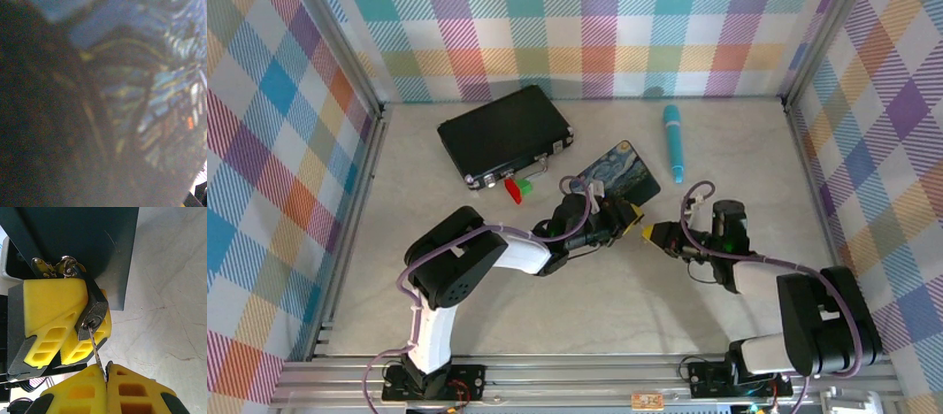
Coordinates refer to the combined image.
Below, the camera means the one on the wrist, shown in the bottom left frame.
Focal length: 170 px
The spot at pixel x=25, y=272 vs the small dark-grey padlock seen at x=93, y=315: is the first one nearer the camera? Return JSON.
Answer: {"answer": false}
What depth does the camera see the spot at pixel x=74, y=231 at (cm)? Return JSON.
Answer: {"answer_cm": 9.3}
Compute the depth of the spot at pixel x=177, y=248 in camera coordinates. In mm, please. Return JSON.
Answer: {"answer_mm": 163}
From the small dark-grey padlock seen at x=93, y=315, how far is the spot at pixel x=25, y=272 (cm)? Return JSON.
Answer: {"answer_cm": 9.8}
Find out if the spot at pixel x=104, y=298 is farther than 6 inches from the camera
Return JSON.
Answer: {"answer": false}
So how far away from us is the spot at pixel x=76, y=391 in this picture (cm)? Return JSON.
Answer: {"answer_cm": 7.2}
